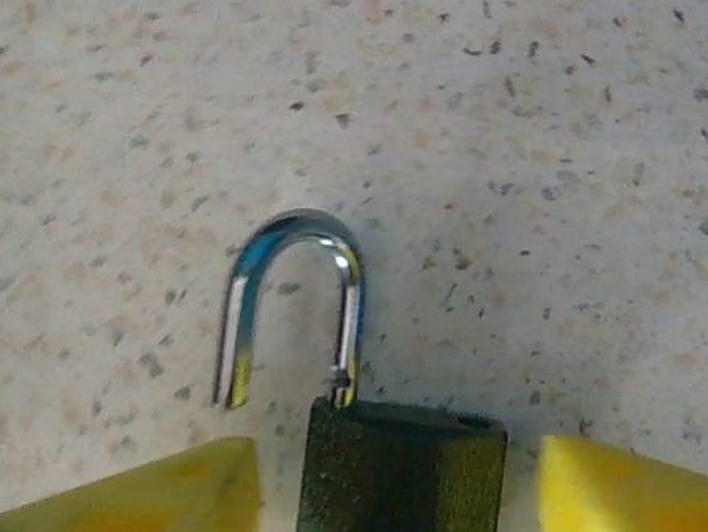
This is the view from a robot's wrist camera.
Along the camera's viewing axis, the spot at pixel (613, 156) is 0.103m out.
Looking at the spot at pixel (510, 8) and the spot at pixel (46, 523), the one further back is the spot at pixel (510, 8).
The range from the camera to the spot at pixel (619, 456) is 0.081m.
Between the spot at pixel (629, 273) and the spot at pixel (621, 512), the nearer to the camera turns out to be the spot at pixel (621, 512).
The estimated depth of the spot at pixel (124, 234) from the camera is 0.113m.
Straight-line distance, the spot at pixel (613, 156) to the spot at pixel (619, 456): 0.050m.
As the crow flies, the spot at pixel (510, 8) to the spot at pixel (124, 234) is 0.079m.
